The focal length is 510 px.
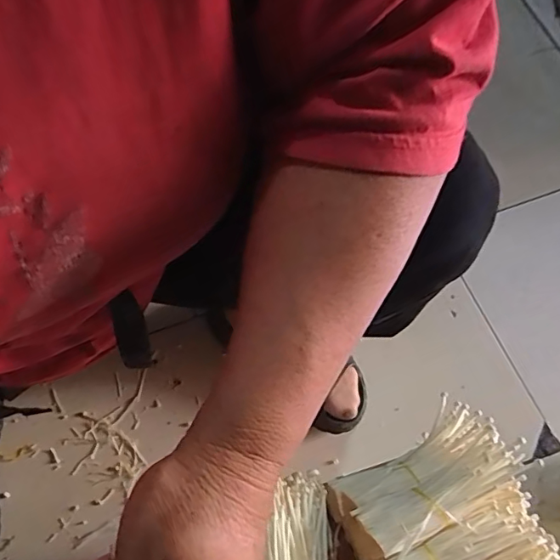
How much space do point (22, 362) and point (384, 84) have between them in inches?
10.78

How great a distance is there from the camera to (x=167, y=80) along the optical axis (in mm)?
216

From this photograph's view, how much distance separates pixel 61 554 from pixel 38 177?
1.816ft

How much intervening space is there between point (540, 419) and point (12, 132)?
764 mm

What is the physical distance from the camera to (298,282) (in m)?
0.230

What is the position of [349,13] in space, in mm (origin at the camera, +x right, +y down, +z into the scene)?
(25, -99, 227)

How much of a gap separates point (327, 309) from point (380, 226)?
0.139ft

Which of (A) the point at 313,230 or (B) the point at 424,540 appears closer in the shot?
(A) the point at 313,230

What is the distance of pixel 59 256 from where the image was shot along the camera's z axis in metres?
0.226

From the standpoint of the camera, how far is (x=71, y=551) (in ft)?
1.878

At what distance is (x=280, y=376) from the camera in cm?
22.3

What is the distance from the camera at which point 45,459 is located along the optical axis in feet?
2.043

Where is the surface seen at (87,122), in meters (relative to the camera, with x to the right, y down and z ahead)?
(-0.076, -0.059, 0.208)

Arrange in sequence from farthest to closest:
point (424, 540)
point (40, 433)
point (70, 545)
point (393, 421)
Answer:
point (393, 421) → point (40, 433) → point (70, 545) → point (424, 540)

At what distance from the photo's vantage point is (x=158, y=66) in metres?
0.211

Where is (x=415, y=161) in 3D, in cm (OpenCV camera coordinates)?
(5.7, -4.7, 24.3)

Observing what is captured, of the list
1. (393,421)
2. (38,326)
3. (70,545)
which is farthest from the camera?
(393,421)

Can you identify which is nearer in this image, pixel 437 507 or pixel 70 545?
pixel 437 507

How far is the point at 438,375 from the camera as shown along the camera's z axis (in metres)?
0.769

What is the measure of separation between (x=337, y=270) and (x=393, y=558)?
0.688ft

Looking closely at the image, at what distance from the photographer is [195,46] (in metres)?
0.213

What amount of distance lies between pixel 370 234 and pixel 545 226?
841 millimetres

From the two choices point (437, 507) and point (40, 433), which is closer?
point (437, 507)
